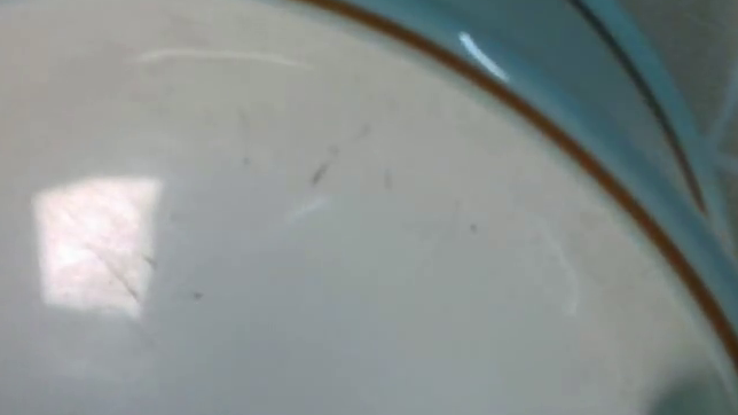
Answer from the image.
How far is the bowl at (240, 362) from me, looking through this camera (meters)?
Looks like 0.14 m.

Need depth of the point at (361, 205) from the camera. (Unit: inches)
That's 5 in.

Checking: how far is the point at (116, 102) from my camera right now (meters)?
Looks like 0.13 m.

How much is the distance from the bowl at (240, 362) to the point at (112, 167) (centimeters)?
Just about 3 cm.

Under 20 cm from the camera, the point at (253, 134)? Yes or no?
Yes

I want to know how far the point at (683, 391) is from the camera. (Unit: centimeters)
11 cm.

